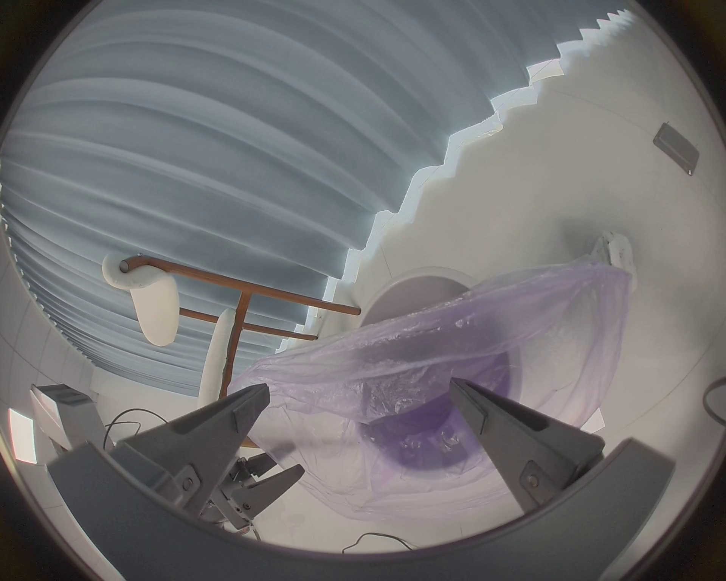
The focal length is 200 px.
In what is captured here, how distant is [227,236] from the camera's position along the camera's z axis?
0.56 metres

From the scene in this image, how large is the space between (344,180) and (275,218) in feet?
0.92

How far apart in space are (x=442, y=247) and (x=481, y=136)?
14.72 inches

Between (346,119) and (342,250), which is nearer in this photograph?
(346,119)

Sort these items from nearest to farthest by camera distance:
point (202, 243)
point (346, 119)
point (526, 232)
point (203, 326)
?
point (526, 232)
point (346, 119)
point (202, 243)
point (203, 326)

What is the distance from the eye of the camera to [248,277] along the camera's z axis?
724 mm

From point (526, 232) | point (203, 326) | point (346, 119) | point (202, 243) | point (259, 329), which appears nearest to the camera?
point (526, 232)

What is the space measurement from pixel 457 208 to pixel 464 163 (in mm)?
159

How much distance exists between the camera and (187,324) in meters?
0.90

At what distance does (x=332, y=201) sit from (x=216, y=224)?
1.309ft

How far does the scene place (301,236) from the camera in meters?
0.70

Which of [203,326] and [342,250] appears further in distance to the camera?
[203,326]

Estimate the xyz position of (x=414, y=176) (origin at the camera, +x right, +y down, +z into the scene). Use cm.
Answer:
(18.1, -39.9, 60.8)

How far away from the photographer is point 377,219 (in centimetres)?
75.3

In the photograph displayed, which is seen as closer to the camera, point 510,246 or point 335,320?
point 510,246

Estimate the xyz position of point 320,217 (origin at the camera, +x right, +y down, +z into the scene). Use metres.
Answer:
(-0.134, -0.240, 0.605)

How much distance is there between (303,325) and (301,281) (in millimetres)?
284

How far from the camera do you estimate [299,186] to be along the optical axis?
54.5cm

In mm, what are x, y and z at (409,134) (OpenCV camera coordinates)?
(135, -447, 453)

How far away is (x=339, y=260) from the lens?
79.9cm

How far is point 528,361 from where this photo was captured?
26.8cm

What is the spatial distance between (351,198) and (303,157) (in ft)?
0.72

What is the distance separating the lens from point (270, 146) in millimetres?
453
